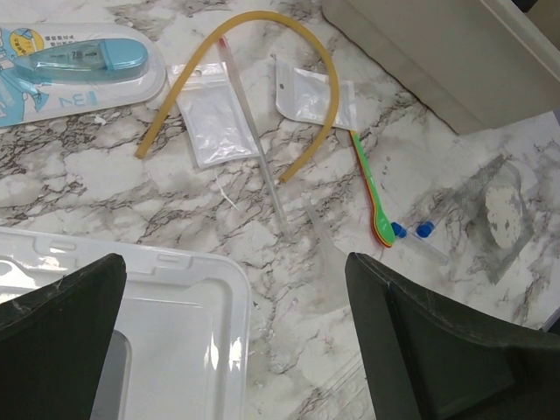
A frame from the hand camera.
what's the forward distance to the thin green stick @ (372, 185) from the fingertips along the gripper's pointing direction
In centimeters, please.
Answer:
19.4 centimeters
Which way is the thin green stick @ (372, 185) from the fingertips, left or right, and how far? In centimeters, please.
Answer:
13.0 centimeters right
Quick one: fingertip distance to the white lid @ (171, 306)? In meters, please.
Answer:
0.150 meters
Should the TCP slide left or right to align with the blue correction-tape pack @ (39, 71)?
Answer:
left
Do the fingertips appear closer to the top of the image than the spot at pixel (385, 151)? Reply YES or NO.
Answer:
NO
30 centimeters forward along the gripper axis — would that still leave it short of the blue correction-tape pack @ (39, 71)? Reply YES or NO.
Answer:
NO
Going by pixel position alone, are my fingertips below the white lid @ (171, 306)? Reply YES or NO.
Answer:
NO
